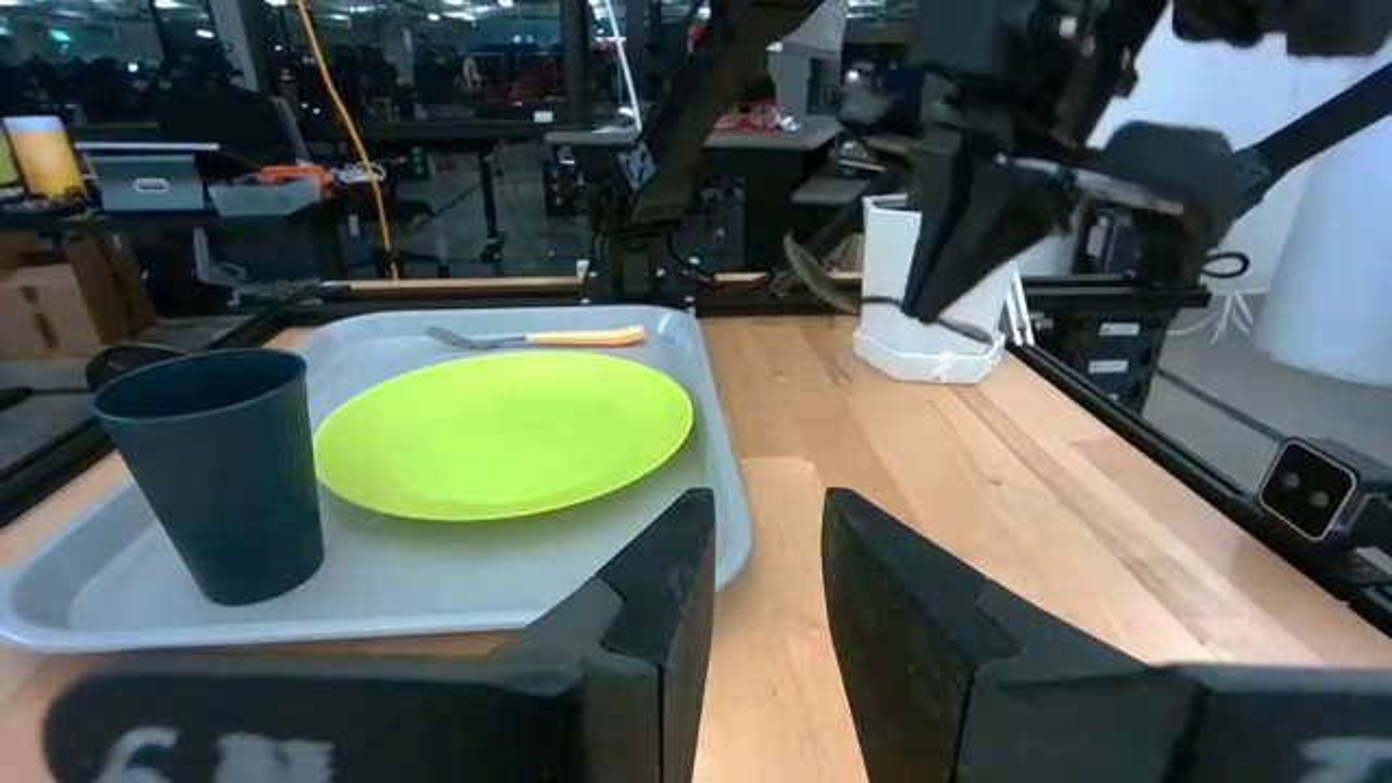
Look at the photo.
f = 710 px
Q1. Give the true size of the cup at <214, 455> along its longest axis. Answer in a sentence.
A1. I make the cup at <214, 455> about 11.9 centimetres.

